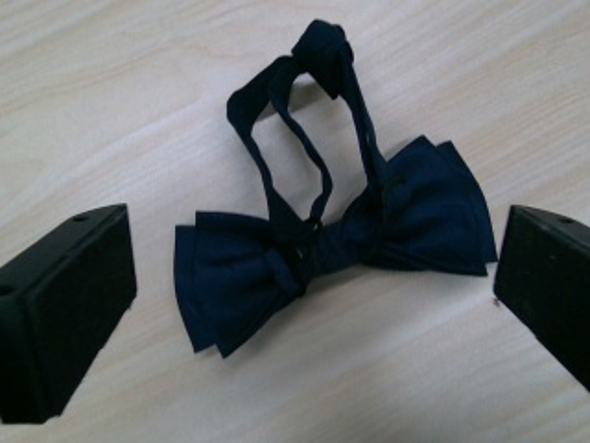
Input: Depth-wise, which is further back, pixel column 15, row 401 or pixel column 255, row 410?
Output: pixel column 255, row 410
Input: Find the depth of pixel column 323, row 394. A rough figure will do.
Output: 0.15 m
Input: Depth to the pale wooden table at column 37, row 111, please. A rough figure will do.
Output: 0.17 m
